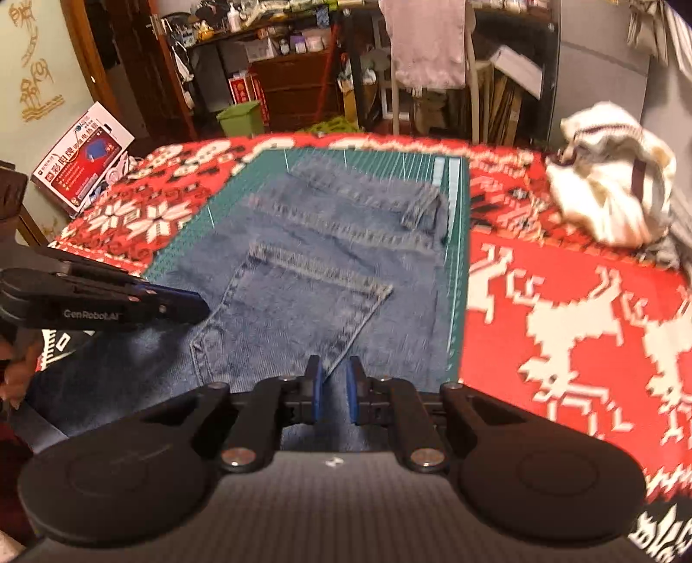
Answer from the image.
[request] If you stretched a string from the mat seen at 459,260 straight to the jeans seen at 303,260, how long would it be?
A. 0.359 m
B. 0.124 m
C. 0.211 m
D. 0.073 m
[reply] B. 0.124 m
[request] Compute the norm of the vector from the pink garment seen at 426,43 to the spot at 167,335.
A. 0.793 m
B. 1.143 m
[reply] B. 1.143 m
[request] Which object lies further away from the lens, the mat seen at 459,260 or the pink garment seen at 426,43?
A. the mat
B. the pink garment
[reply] B. the pink garment
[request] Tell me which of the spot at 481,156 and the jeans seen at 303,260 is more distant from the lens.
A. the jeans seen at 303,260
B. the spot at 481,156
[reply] B. the spot at 481,156
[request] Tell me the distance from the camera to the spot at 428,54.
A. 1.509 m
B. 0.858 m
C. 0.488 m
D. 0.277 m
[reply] B. 0.858 m
